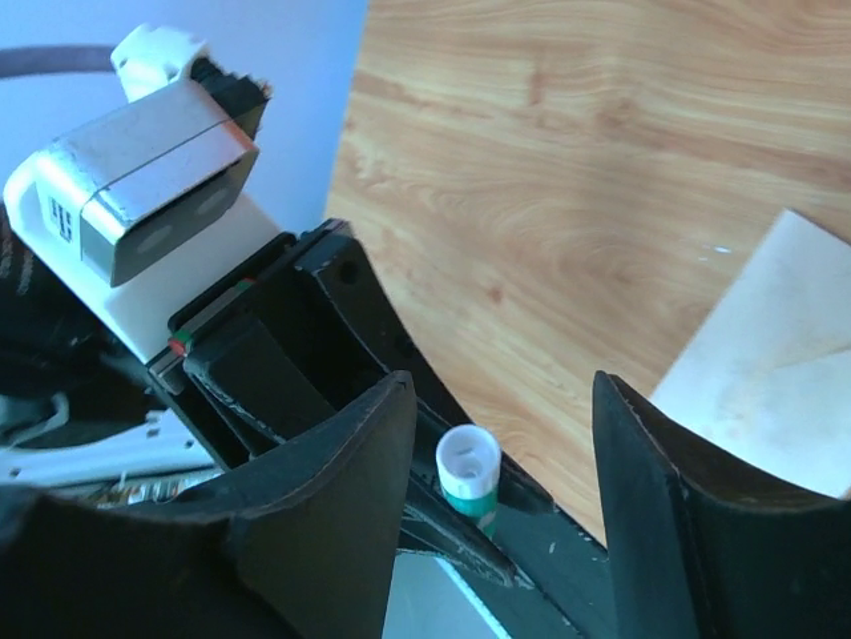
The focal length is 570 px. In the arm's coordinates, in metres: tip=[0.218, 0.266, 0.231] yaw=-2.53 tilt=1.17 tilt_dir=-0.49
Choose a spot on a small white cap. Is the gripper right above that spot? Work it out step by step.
Small white cap: at (467, 446)
Where the gripper would land: (801, 373)
Offset right in the picture: about -0.026 m
Offset up in the picture: about -0.021 m
Picture right, in the arm's axes = (cos(yaw), sin(yaw)) = (cos(-2.53), sin(-2.53)) = (-0.819, -0.574)
Picture up, in the arm's axes = (-sin(yaw), cos(yaw)) = (0.574, -0.819)
Move = offset right * picture right + offset up * picture up = -0.026 * (-0.819, -0.574) + (-0.021) * (0.574, -0.819) = (0.009, 0.032) m
Goal = tip + move = (0.218, 0.266) + (0.009, 0.032) = (0.227, 0.298) m
Distance to move = sqrt(0.009^2 + 0.032^2) = 0.033 m
Lined up (within 0.02 m)? 0.033 >= 0.02, so no
